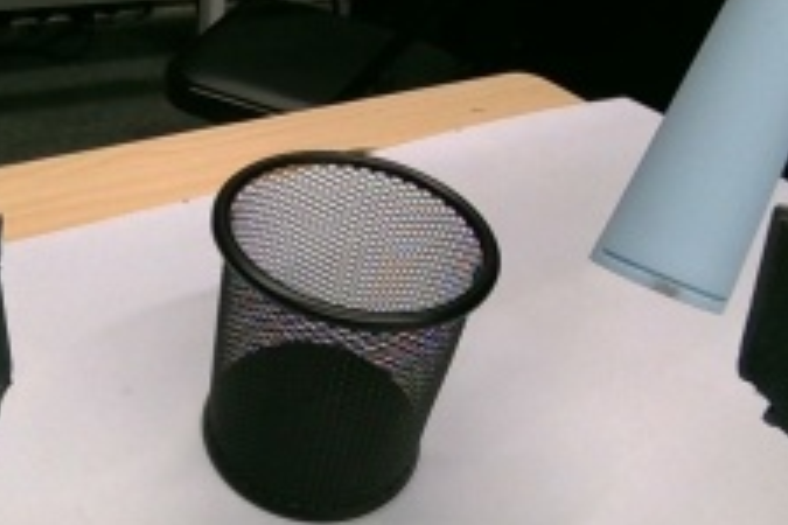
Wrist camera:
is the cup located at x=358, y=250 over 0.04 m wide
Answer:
Yes.
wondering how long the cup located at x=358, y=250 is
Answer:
Taking its longest dimension, the cup located at x=358, y=250 measures about 0.127 m.
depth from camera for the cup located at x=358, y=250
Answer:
Measured from the camera, the cup located at x=358, y=250 is 0.290 m away.
